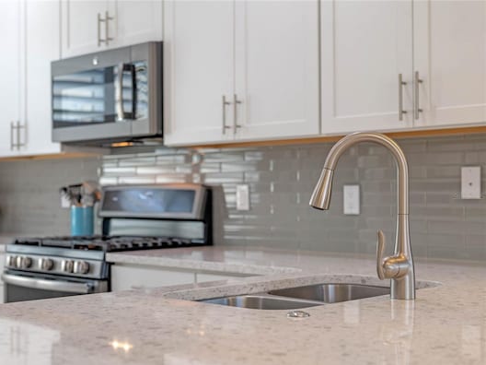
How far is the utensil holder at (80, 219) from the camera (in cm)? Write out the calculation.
Edges: (82, 206), (82, 236)
True span ≈ 16.3 cm
Span in the image = 236 - 206 = 30 px
Focal length ≈ 790 px
Depth = focal length * true span / span in the image = 790 * 16.3 / 30 = 429.2 cm
